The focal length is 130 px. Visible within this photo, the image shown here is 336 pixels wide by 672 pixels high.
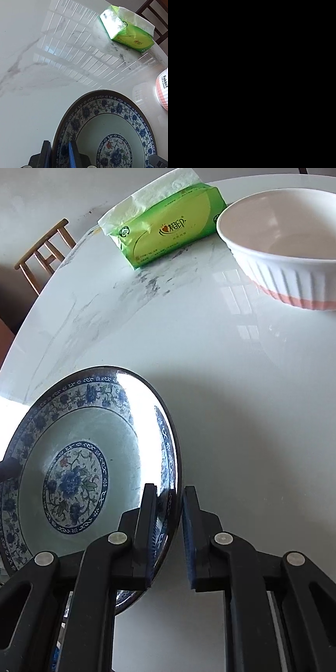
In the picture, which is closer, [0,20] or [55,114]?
[55,114]

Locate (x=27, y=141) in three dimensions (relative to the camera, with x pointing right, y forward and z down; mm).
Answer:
(-60, 117, 61)

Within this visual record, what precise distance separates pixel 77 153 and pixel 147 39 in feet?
1.053

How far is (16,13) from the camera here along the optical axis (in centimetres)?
19.6

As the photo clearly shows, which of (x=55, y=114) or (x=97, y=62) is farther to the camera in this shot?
(x=97, y=62)

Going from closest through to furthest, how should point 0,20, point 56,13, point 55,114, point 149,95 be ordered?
point 55,114
point 0,20
point 56,13
point 149,95

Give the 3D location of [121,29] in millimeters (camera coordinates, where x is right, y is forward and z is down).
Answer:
(87, 262, -124)

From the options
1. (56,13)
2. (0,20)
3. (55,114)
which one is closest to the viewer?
(55,114)

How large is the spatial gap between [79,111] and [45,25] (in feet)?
0.554

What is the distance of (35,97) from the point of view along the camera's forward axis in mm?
144

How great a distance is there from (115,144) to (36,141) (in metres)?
0.109

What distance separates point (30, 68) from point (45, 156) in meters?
0.116

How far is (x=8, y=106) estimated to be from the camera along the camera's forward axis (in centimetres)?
12.4

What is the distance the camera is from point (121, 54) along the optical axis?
0.932 feet

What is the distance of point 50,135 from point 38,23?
193mm

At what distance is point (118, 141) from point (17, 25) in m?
0.245

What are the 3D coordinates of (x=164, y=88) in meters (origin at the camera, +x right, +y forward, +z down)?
(0.189, 0.257, 0.001)

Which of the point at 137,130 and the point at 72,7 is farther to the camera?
the point at 72,7

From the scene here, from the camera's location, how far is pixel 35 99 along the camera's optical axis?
0.471 feet

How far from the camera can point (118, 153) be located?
160mm

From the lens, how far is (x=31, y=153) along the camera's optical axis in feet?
0.372

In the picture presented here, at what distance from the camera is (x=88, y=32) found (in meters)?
0.261

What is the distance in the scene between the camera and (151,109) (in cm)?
26.0
